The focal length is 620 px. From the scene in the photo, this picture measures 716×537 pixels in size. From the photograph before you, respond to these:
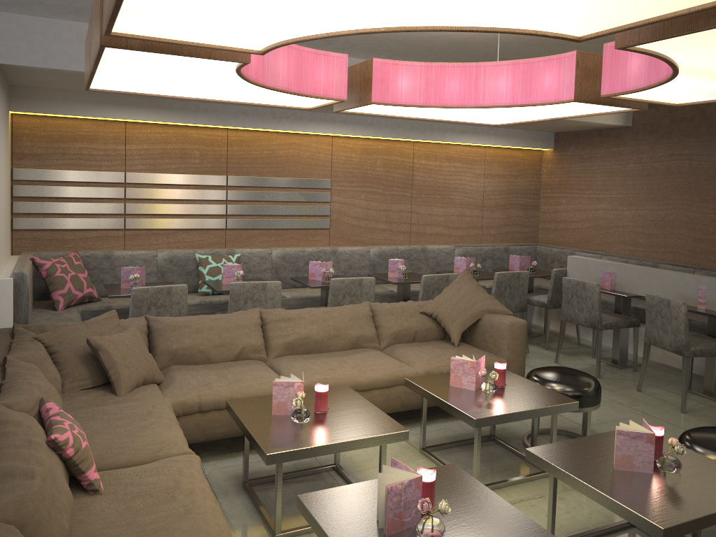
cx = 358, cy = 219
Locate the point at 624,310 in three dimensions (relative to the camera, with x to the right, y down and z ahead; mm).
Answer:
(2297, 779, 5338)

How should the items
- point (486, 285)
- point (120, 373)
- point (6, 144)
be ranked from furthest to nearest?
point (486, 285)
point (6, 144)
point (120, 373)

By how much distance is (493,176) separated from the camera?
722 cm

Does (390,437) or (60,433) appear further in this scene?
(390,437)

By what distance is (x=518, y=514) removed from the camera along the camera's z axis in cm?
206

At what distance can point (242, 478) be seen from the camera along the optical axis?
3.02 meters

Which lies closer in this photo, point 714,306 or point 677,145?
point 714,306

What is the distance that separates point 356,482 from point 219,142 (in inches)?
143

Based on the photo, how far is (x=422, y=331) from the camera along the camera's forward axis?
4294 mm

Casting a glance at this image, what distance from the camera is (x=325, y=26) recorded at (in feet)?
5.32

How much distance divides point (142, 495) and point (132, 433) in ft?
1.77

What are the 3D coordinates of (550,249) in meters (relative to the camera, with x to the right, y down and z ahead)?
(2.23, 0.34, 7.14)

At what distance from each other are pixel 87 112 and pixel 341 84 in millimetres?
3035

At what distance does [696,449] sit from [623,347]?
2.85 m

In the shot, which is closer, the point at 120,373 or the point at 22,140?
the point at 120,373

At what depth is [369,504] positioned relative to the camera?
2.10m

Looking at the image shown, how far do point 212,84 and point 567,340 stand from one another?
15.7 feet

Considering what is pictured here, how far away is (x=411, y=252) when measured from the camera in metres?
6.58

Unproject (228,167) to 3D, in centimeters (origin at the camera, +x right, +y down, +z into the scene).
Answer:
(-123, -50, 584)

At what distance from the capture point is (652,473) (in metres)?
2.39

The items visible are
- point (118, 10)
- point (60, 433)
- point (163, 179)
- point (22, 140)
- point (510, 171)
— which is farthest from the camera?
point (510, 171)

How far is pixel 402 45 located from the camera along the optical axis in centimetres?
444

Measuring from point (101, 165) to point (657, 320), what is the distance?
464 cm
